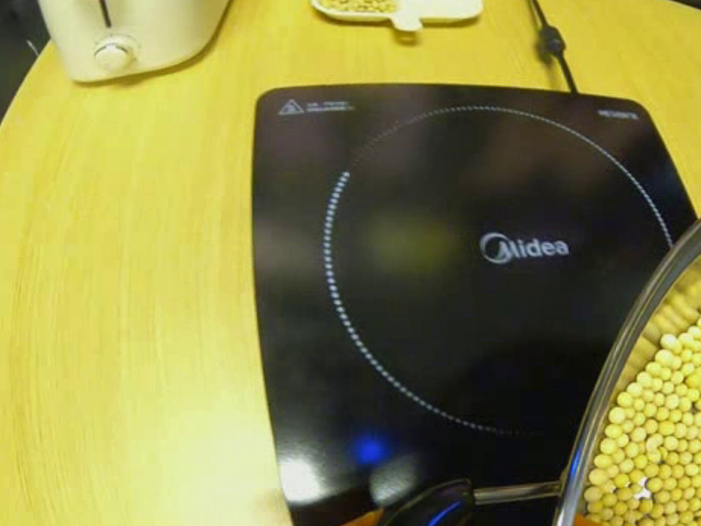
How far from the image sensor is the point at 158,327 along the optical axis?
0.28 meters

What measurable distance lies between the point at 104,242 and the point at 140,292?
5.2cm

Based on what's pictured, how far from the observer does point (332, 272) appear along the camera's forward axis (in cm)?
28.1

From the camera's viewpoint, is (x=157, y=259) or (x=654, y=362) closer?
(x=654, y=362)

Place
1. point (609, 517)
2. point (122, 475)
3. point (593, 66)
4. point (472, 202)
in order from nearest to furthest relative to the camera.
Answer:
point (609, 517), point (122, 475), point (472, 202), point (593, 66)

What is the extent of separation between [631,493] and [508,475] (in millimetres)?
98

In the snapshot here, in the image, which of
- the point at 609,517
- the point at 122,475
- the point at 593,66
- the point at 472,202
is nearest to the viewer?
the point at 609,517

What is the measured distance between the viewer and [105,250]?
0.30 metres

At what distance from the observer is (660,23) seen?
0.48 m

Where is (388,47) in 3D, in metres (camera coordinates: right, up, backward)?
(0.022, 0.217, -0.394)

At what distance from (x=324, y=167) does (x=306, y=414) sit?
17.2cm

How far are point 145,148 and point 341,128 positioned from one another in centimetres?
14.7

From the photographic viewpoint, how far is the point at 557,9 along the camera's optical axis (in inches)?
17.85

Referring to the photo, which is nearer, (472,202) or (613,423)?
(613,423)

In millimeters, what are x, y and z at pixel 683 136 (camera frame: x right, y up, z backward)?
(313, 155, -382)

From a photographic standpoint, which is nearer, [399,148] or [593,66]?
[399,148]

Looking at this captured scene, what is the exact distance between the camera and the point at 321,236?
0.29m

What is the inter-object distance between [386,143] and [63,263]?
238mm

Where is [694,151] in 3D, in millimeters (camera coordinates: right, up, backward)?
(319, 136, -373)

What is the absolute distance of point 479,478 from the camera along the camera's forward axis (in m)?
0.23

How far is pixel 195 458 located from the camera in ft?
0.80

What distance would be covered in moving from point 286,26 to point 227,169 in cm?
18.5

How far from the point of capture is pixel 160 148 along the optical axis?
0.33 meters
